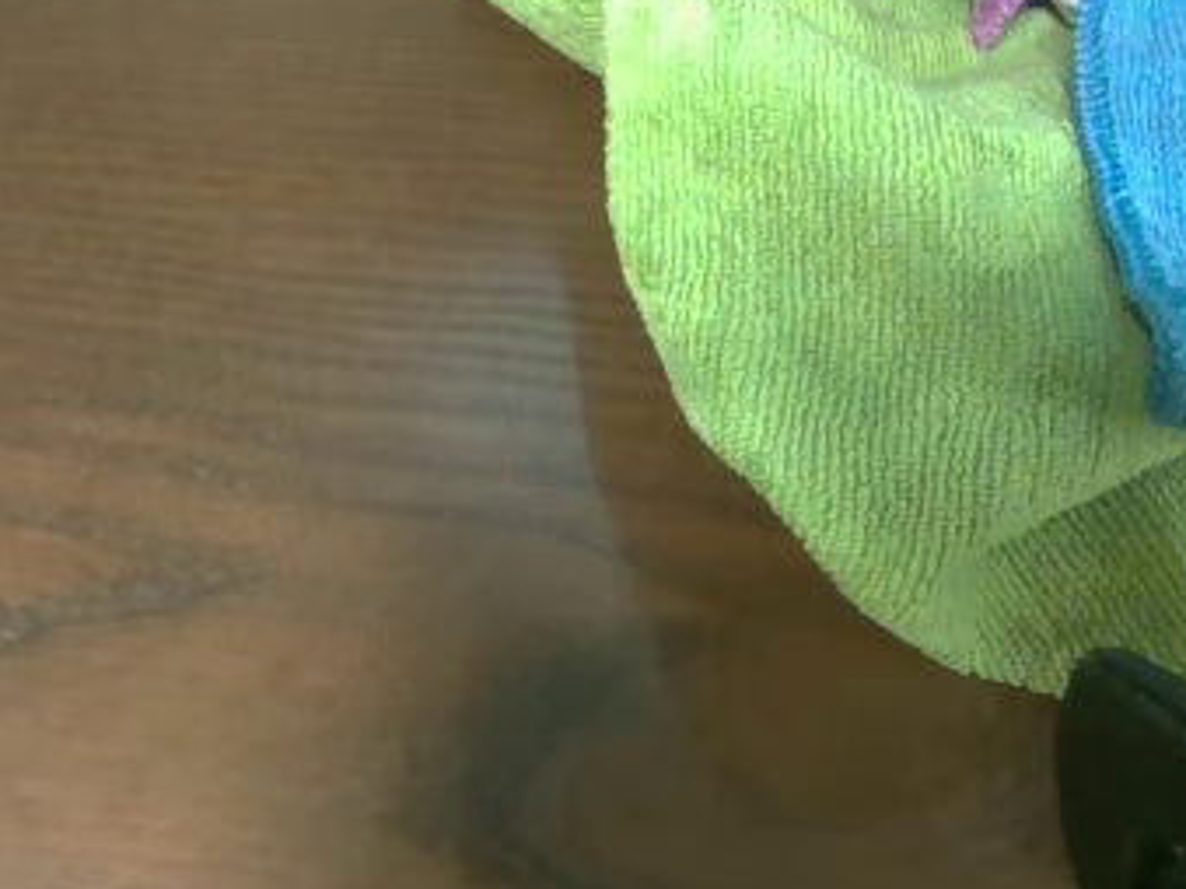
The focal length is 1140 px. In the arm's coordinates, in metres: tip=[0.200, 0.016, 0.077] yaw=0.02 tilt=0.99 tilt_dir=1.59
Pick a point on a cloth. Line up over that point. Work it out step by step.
Cloth: at (869, 271)
Spot straight below the gripper: (489, 871)
Gap right in the picture ≈ 0.054 m
Gap up in the picture ≈ 0.073 m
Picture right, in the arm's axes = (cos(yaw), sin(yaw)) = (cos(0.02), sin(0.02)) = (1.000, 0.020)
Picture up, in the arm's axes = (-sin(yaw), cos(yaw)) = (-0.020, 1.000)
Move = gap right × picture right + gap up × picture up = 0.054 × (1.000, 0.020) + 0.073 × (-0.020, 1.000) = (0.053, 0.074) m
Target = tip + move = (0.200, 0.016) + (0.053, 0.074) = (0.253, 0.090) m
Length of the move = √(0.053² + 0.074²) = 0.091 m
Lined up already (within 0.02 m)? 0.091 ≥ 0.02, so no
